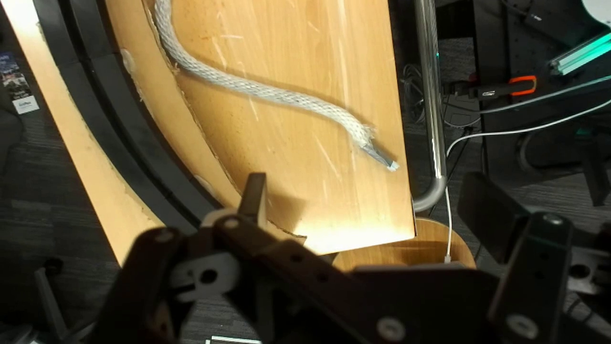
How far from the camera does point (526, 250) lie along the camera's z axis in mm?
93

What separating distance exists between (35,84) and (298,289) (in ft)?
5.27

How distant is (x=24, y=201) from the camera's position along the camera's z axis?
1461 millimetres

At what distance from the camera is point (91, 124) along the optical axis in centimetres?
38.5

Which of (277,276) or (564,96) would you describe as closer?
(277,276)

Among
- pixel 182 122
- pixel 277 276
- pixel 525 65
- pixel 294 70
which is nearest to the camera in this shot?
pixel 277 276

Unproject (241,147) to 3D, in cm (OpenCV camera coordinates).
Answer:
(-9.0, -3.6, 48.4)

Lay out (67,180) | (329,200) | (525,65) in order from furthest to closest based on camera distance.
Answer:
(67,180) > (525,65) > (329,200)

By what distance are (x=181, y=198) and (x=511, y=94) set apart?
1.709ft

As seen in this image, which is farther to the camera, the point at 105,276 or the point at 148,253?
the point at 105,276

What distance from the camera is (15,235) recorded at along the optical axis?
151.1cm

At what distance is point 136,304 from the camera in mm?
80

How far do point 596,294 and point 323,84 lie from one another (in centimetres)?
38.3

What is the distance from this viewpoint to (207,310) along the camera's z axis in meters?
1.64

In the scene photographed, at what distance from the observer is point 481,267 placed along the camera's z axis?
57.14 inches

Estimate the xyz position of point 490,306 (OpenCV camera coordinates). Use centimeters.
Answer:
(3.8, 2.8, 7.3)

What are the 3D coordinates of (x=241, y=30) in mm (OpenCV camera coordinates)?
(-82, -178, 435)

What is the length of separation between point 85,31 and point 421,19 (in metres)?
0.39

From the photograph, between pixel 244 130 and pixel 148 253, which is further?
pixel 244 130

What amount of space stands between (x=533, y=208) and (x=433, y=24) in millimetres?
1212

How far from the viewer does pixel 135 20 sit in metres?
0.38

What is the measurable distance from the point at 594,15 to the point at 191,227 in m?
0.64

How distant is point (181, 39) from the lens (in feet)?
1.43
